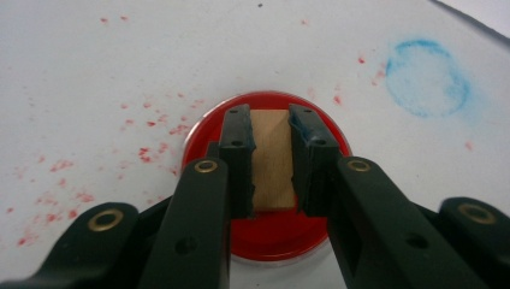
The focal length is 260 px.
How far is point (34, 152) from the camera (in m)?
0.13
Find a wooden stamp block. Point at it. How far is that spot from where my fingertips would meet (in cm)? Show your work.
Where the fingertips would meet: at (266, 133), depth ≈ 10.8 cm
Wooden stamp block: at (272, 160), depth ≈ 10.4 cm
Forward = object depth − fingertip depth = 10.4 − 10.8 = -0.4 cm
Right of the fingertips ≈ 0.2 cm
Down from the fingertips ≈ 1.1 cm
Total distance = √(forward² + right² + down²) = √((-0.4)² + 0.2² + 1.1²) = 1.2 cm
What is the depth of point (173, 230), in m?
0.06
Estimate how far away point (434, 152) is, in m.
0.13
